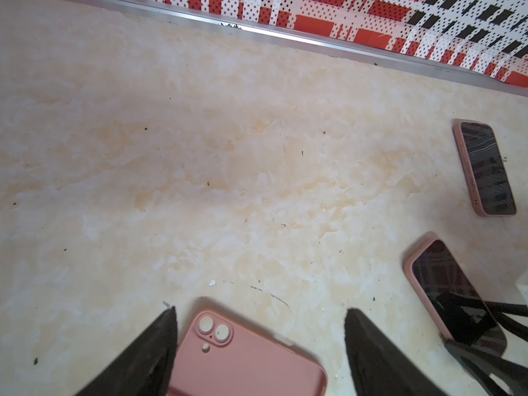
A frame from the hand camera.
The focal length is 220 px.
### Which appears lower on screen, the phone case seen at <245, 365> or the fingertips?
the phone case seen at <245, 365>

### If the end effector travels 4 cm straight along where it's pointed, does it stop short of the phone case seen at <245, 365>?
yes

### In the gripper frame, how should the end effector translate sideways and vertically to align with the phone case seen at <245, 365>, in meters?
left by 0.015 m; down by 0.152 m

